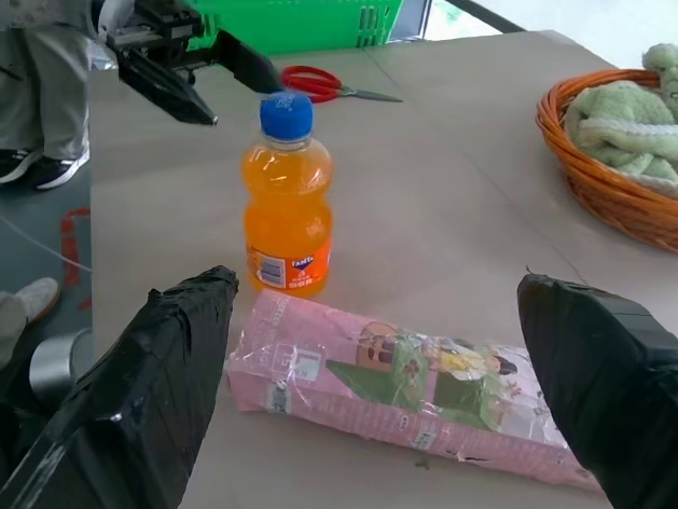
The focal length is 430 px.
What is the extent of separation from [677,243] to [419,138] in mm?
267

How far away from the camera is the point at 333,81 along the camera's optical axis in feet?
1.816

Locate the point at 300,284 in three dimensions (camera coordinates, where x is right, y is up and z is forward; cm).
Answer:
(-2.7, -2.0, 29.1)

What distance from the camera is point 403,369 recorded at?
0.233 meters

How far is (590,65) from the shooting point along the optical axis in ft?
2.259

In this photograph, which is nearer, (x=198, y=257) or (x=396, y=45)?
(x=198, y=257)

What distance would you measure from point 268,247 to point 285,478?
0.135m

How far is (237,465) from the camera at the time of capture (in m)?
0.242

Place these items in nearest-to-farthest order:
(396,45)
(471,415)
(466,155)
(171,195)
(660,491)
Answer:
1. (660,491)
2. (471,415)
3. (171,195)
4. (466,155)
5. (396,45)

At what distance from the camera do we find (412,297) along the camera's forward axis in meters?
0.335

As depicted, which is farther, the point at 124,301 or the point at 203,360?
the point at 124,301

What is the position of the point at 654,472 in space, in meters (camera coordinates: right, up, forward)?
(0.045, -0.031, 0.061)

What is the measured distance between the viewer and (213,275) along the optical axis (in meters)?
0.097

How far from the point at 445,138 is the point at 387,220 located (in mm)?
168

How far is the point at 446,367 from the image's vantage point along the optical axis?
0.234m

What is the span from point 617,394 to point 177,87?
10.51 inches

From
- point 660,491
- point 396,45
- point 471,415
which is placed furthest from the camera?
point 396,45

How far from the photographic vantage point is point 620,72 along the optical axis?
476 mm

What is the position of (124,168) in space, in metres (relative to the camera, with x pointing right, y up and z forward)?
(-0.214, 0.086, 0.419)

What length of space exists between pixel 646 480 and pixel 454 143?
1.529 feet

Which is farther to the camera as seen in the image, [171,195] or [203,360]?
[171,195]

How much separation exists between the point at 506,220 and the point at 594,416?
0.359m

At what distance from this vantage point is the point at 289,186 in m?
0.240
